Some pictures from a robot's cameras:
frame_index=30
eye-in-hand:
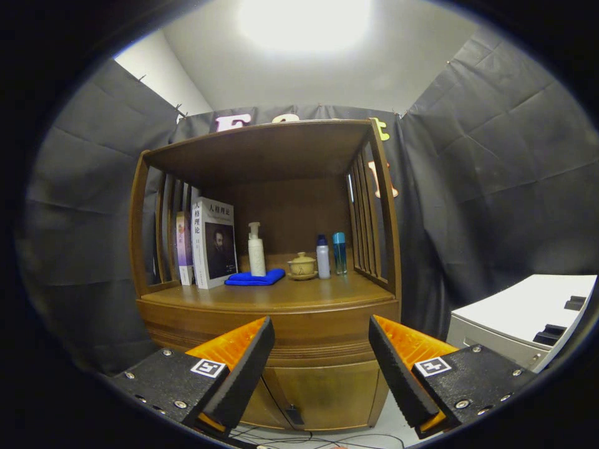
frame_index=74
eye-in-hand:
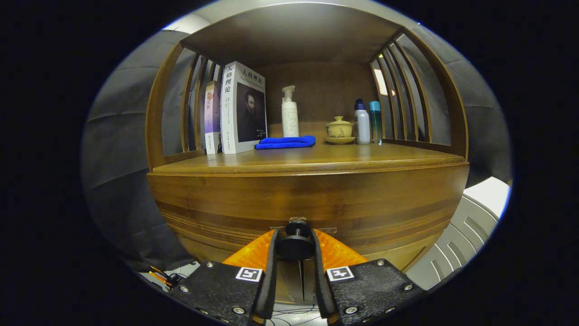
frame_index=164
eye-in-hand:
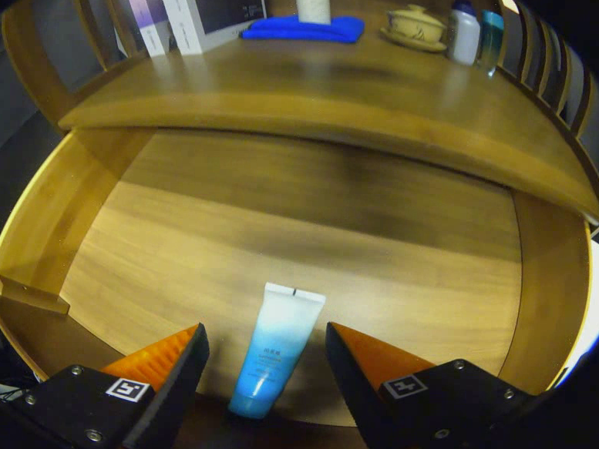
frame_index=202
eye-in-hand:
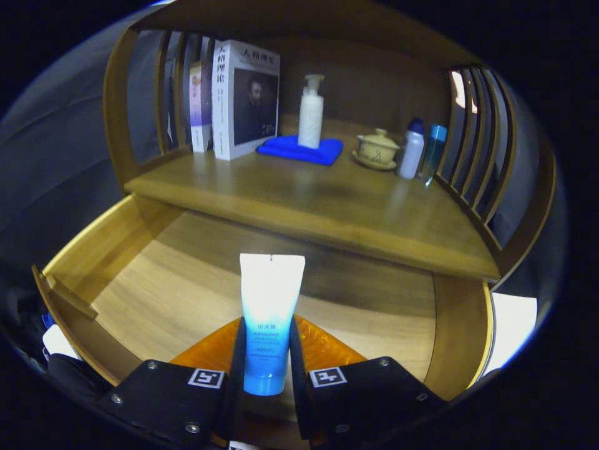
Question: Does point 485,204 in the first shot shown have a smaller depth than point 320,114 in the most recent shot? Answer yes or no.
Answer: No

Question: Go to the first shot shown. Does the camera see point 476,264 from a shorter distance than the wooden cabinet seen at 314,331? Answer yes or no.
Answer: No

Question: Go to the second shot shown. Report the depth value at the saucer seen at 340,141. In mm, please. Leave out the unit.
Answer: 358

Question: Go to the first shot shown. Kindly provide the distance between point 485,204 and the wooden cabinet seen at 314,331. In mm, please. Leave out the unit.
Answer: 974

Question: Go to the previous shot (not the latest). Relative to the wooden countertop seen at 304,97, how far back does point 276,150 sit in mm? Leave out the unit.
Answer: 127

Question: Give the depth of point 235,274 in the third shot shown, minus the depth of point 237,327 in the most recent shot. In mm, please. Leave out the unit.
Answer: 85

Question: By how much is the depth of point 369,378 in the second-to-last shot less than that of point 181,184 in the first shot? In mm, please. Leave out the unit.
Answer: 496

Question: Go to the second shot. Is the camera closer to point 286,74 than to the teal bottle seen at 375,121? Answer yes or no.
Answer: No

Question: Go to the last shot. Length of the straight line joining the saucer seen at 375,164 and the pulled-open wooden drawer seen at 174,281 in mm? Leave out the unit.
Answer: 392

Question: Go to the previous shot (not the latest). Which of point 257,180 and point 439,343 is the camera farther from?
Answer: point 257,180

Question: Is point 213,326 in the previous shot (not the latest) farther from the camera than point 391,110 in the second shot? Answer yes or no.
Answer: No

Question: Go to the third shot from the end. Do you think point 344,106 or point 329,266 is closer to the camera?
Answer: point 329,266

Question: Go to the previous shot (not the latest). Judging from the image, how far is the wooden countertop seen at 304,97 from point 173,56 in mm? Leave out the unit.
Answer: 227

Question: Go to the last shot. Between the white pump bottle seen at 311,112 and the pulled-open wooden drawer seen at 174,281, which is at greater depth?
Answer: white pump bottle

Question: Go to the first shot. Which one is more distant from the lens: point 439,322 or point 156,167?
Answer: point 439,322

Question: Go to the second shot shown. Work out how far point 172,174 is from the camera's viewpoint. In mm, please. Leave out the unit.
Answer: 163

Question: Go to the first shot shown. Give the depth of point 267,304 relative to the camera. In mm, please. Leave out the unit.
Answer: 336

